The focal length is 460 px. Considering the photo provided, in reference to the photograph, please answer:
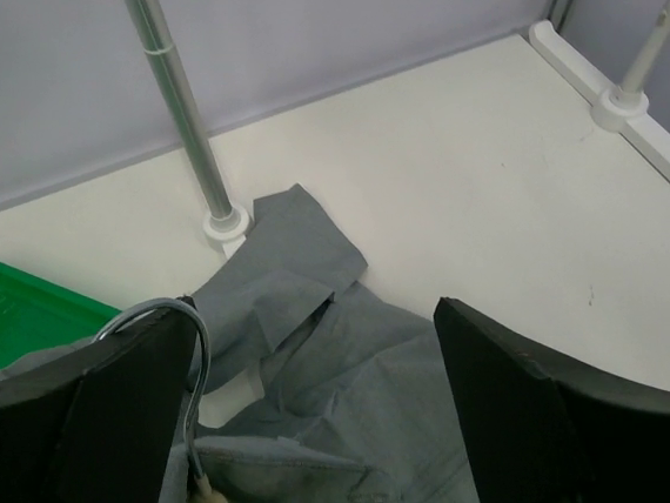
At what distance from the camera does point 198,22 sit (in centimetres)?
52.9

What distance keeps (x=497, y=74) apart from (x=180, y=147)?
46.4cm

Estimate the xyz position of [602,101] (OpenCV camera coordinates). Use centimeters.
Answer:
(33.8, -19.0, 58.4)

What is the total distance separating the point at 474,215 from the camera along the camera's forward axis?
54.2cm

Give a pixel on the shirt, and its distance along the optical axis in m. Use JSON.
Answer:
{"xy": [357, 368], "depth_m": 0.404}

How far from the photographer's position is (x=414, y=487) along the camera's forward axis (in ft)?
1.223

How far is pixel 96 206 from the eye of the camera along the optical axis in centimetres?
59.4

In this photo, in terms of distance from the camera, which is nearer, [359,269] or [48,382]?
[48,382]

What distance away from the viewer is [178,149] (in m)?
0.635

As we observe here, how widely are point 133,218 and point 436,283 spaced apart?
15.18 inches

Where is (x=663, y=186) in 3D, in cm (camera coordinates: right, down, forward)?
(38.5, -7.7, 54.2)

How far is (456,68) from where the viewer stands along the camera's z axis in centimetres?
67.6

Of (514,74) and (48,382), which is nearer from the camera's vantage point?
(48,382)

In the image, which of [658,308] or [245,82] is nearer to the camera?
[658,308]

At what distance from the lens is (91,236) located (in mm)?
570

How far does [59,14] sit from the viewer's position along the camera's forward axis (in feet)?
1.527

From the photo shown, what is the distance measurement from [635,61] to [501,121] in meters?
0.157

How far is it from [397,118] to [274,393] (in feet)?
1.329
